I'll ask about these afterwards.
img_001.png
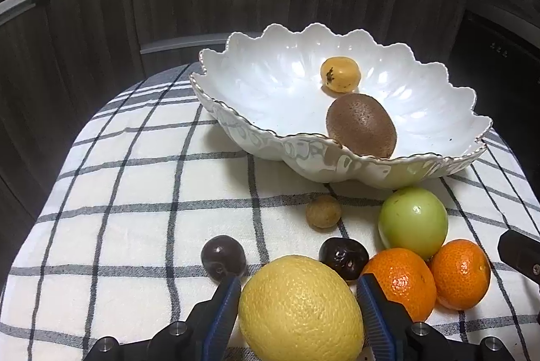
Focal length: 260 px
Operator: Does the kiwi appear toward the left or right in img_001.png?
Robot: right
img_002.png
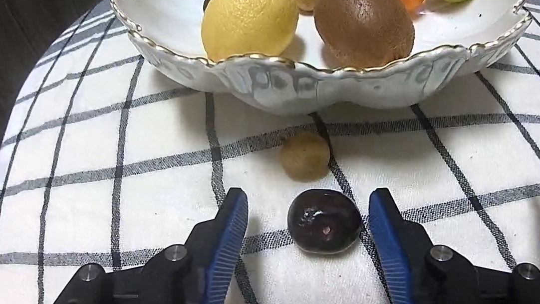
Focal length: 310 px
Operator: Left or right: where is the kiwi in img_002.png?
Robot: right
